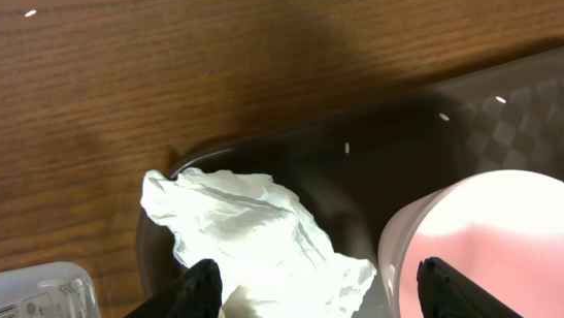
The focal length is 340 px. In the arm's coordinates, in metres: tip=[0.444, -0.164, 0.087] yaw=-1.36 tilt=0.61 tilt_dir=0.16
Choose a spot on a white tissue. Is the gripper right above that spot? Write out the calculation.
White tissue: at (240, 223)
Going straight down, the gripper lands at: (312, 250)
Gap right in the image ≈ -0.034 m
Gap up in the image ≈ 0.011 m
Image right, in the arm's axes = (cos(yaw), sin(yaw)) = (cos(-1.36), sin(-1.36)) = (0.209, -0.978)
Image up, in the arm's axes = (-sin(yaw), cos(yaw)) = (0.978, 0.209)
Move = gap right × image right + gap up × image up = -0.034 × (0.209, -0.978) + 0.011 × (0.978, 0.209) = (0.004, 0.036) m
Target = tip + move = (0.444, -0.164) + (0.004, 0.036) = (0.448, -0.128) m
Distance to move = √(0.004² + 0.036²) = 0.036 m
Lined up (within 0.02 m)? 0.036 ≥ 0.02, so no
